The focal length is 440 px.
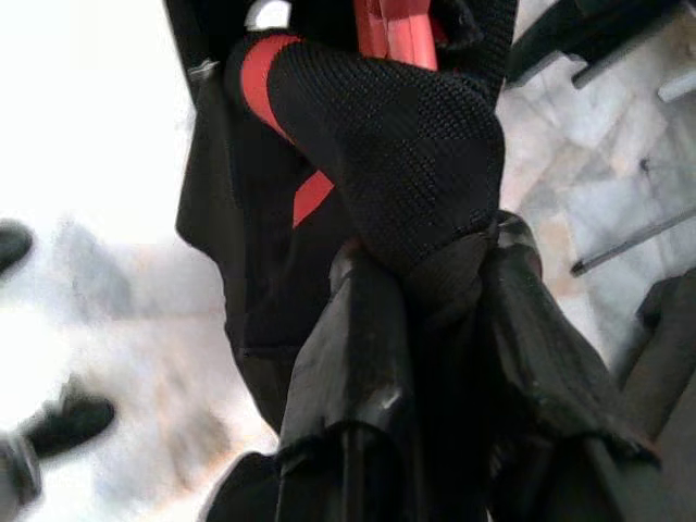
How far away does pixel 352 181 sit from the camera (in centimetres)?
7.2

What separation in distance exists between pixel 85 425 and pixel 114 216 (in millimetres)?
304

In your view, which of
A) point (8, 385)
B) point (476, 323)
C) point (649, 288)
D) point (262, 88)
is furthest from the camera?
point (649, 288)

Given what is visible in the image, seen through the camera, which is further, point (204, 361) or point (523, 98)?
point (523, 98)

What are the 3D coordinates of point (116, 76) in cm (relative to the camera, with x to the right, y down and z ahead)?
(-37.4, -28.5, 70.0)

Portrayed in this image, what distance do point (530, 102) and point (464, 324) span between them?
1.08 meters

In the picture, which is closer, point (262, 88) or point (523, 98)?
point (262, 88)

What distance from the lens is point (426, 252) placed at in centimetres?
6.8

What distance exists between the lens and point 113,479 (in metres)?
0.61

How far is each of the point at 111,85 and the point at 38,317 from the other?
14.70 inches

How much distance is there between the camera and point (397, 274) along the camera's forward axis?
2.75 inches

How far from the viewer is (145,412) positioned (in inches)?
25.25

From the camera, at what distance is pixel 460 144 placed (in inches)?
2.64

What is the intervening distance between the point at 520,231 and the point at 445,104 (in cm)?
2.7

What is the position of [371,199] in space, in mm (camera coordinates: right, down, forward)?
(4, -9, 70)

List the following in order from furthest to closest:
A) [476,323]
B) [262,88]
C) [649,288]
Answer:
[649,288] > [262,88] > [476,323]

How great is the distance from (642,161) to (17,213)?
1.34m

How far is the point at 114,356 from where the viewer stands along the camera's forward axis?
2.102ft

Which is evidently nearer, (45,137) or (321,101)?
(321,101)

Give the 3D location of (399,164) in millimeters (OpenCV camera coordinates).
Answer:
(8, -14, 67)

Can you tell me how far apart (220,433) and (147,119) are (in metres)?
0.52

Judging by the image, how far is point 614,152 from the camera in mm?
1088

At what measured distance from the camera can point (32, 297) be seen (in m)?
0.62
